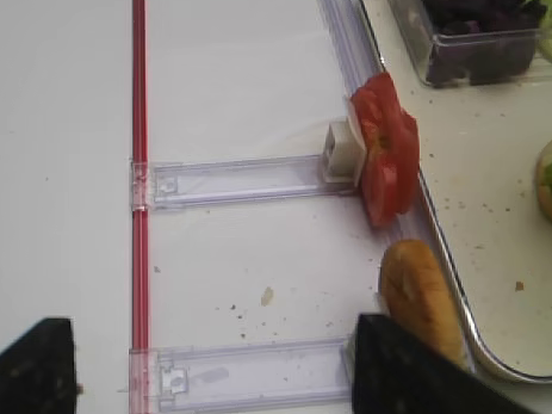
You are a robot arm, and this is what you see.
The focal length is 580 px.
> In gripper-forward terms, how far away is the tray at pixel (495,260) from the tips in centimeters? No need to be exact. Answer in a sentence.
Measured along the approach axis, the fingertips are short of the tray at pixel (495,260) by 21 centimeters.
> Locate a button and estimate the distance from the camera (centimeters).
I can't tell, because I don't see any button.
